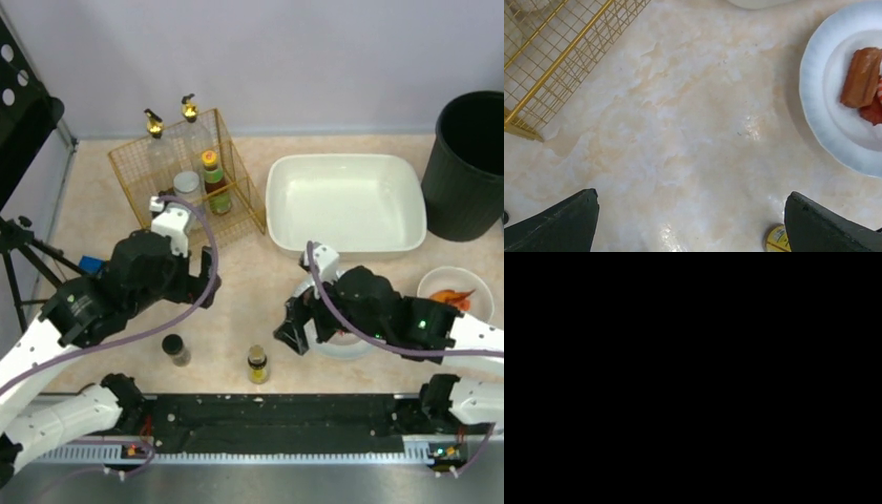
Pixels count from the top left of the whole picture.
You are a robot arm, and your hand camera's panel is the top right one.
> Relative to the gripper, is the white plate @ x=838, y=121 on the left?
nope
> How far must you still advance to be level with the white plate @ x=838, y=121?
8.1 in forward.
